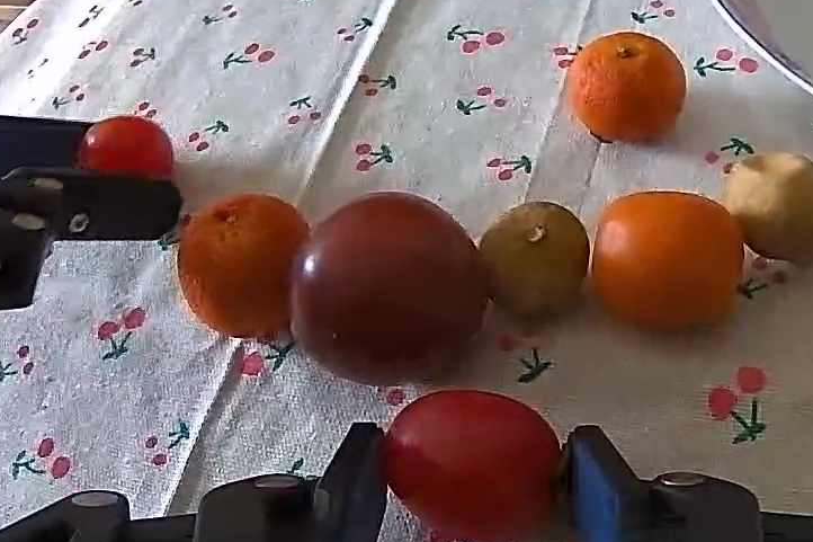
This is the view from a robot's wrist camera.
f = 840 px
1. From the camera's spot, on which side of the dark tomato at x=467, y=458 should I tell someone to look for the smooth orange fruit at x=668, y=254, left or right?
right
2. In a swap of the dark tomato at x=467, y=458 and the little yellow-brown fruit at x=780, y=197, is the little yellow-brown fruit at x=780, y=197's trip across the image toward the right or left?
left
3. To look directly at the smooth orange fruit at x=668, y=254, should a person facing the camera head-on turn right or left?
left
